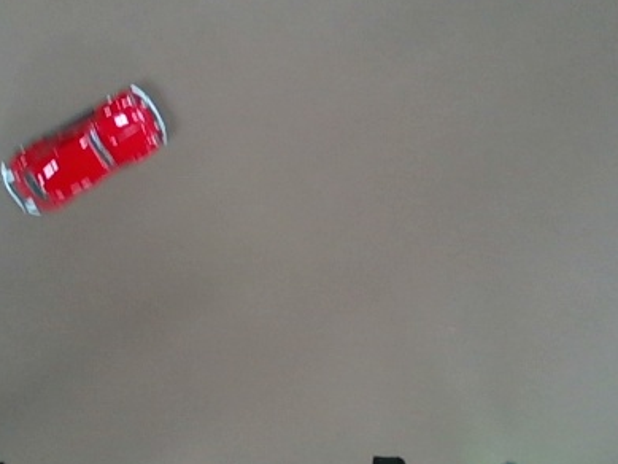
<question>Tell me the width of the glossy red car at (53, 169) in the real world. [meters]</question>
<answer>0.04 m.</answer>
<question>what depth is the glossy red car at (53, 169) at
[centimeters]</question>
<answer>41 cm.</answer>
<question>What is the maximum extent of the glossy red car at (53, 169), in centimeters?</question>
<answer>12 cm.</answer>
